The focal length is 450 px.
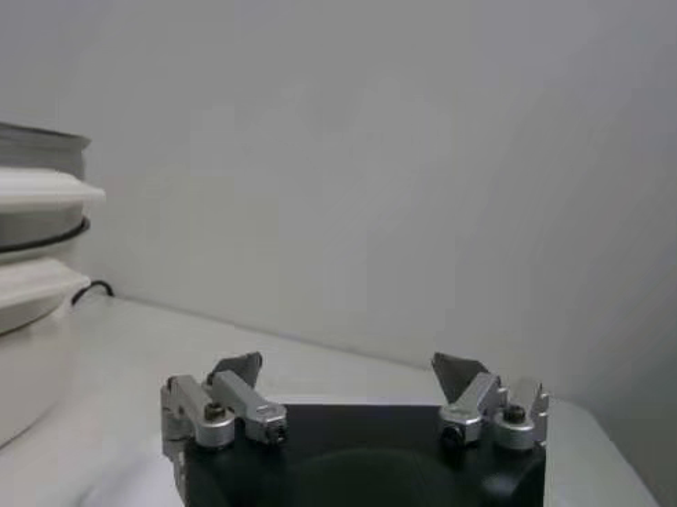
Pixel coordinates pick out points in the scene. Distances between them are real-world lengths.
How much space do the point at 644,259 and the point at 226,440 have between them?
0.509 metres

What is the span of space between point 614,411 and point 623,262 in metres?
0.177

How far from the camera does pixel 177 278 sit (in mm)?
602

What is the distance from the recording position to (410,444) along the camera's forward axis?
145mm

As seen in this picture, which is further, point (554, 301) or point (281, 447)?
point (554, 301)

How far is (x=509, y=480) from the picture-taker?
0.131 metres

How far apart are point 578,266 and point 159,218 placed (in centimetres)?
51.5

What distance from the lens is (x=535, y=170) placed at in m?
0.493

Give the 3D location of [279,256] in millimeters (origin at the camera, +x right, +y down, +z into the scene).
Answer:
(-75, 4, 568)

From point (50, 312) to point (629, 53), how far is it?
0.577 metres

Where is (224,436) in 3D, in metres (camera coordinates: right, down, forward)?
(-0.036, 0.057, 0.139)

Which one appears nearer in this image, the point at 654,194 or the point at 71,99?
the point at 654,194

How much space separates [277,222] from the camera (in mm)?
561

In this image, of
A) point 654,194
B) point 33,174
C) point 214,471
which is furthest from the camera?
point 654,194

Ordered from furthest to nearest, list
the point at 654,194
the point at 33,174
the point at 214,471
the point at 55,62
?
the point at 55,62
the point at 654,194
the point at 33,174
the point at 214,471

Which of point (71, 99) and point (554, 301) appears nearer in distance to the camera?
point (554, 301)

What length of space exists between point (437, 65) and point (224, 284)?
0.369 metres

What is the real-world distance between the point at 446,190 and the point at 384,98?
0.125m

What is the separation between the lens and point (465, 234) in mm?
520

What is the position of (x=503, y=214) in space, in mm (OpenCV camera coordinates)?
(184, -44, 508)

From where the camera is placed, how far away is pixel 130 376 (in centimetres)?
43.2

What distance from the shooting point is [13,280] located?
259mm

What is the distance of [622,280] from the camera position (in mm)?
499
